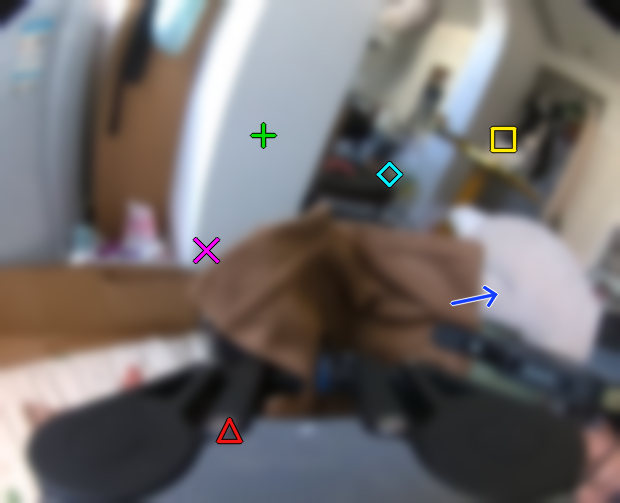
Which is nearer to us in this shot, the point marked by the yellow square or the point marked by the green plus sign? the point marked by the green plus sign
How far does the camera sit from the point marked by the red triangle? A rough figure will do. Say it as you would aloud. fifty-seven millimetres
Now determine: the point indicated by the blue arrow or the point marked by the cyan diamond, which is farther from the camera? the point marked by the cyan diamond
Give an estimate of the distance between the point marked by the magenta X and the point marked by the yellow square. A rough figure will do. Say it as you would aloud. two thousand five hundred sixty-eight millimetres
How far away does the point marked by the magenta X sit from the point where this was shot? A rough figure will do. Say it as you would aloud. five hundred ninety-six millimetres
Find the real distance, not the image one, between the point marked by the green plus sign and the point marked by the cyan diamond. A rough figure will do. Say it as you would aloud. one thousand nine hundred ten millimetres
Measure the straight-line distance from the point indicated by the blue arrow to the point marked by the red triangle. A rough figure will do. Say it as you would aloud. four hundred fifty-eight millimetres
